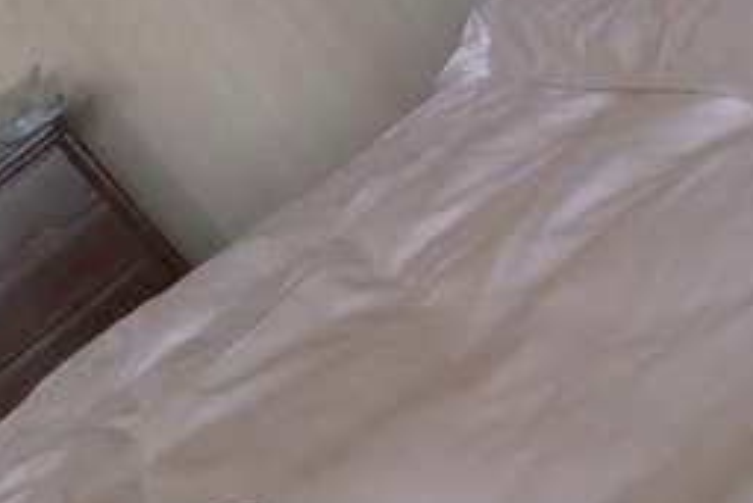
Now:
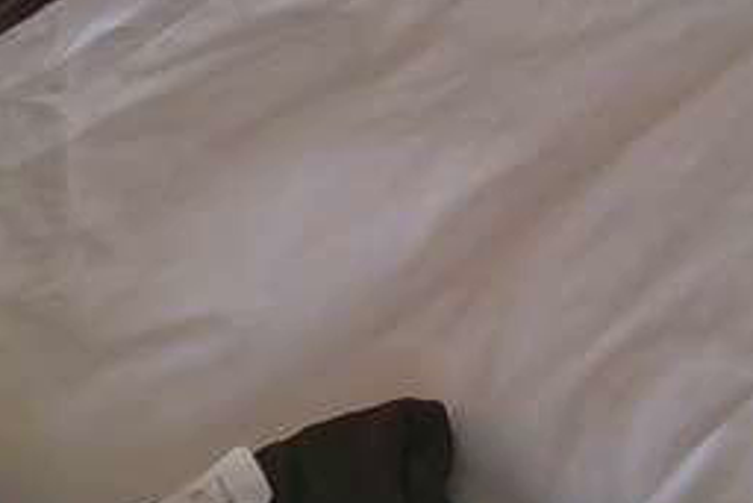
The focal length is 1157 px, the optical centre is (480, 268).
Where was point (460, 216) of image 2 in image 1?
out of view
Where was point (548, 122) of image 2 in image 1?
[671, 425]
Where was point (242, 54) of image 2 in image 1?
[319, 362]
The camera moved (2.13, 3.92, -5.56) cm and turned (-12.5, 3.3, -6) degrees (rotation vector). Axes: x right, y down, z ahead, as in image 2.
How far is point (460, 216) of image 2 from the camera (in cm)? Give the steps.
Match in image 1: out of view, so can't triangulate
Depth ≈ 59.7 cm
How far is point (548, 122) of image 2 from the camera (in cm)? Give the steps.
Match in image 1: (671, 425)
Lens distortion: small
Without the rotation = (671, 425) rotated by (12.5, -3.3, 6) degrees = (598, 187)
Disparity in y = 187 − 122 = 65 px
Pixels from centre = 187 − 268 = -81 px
Depth = (focal length × move down − pixels from centre × move ahead) ÷ disparity = (1157 × 3.92 − (-81) × (-5.56)) ÷ 65 = (4535.44 − 450.36) ÷ 65 = 4085.08 ÷ 65 = 62.8 cm
